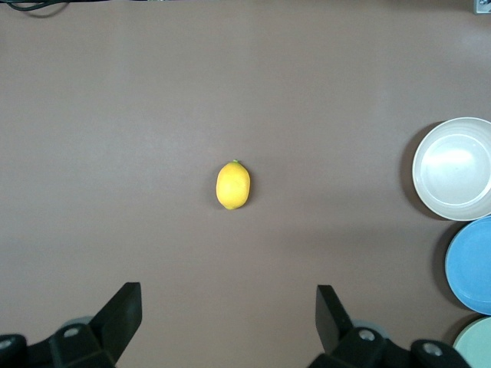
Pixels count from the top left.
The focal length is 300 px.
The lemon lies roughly 14.9 in from the fingertips.
